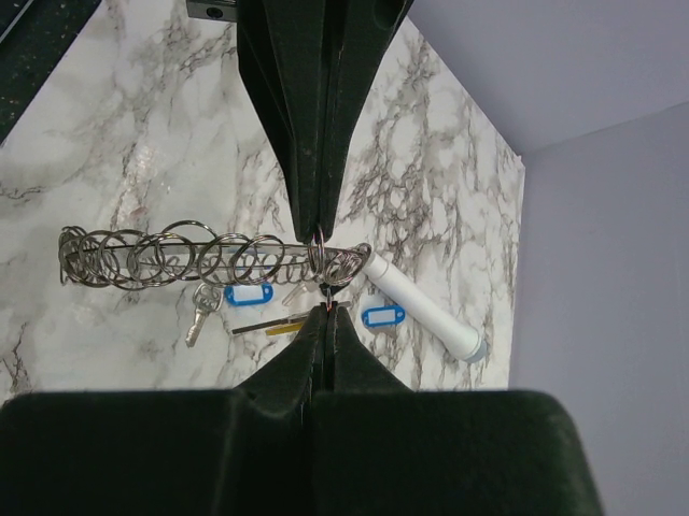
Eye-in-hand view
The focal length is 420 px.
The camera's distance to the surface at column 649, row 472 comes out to 53.1 centimetres.
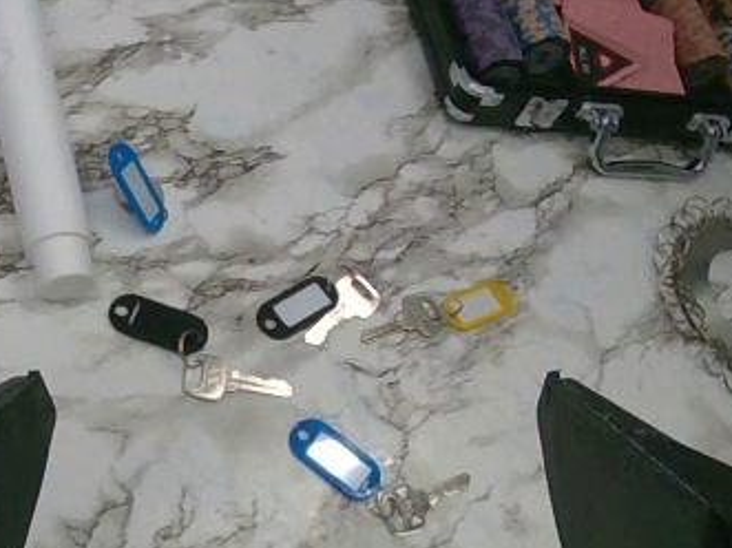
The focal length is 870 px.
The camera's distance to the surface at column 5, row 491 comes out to 12.6 centimetres.
